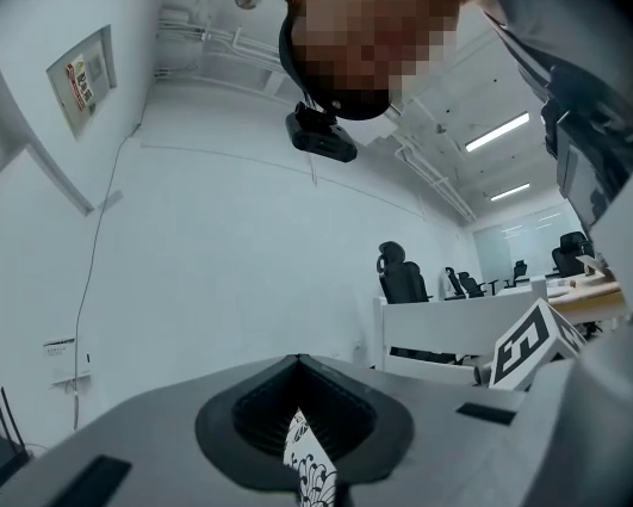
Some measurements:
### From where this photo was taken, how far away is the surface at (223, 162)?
1.060 metres.

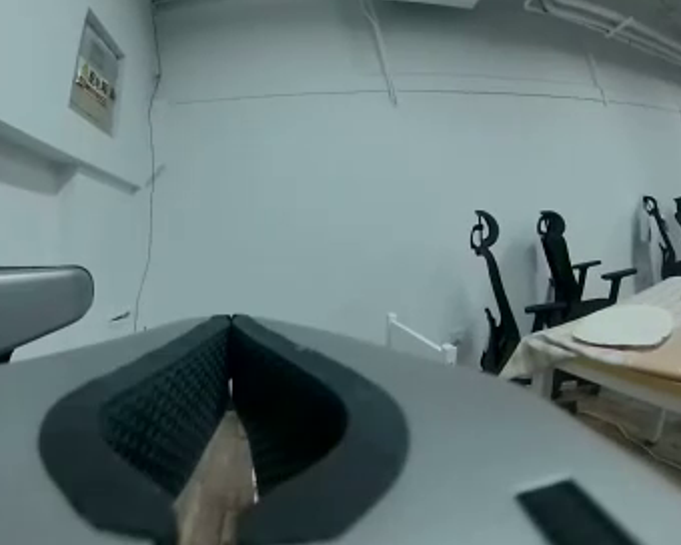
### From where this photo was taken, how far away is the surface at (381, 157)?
1.923 metres.

